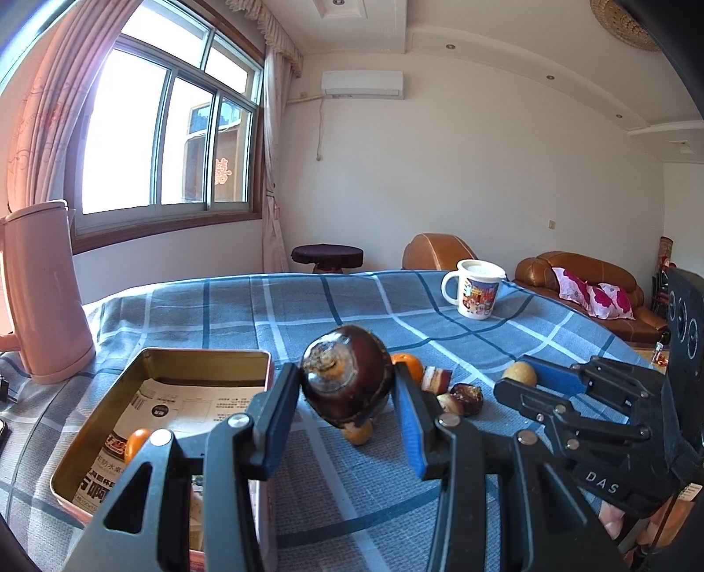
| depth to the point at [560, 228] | 213.0 cm |
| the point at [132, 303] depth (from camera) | 34.2 cm |
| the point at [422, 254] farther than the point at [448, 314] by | 111.5 cm |
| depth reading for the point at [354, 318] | 44.2 cm |
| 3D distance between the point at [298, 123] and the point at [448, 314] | 257.5 cm |
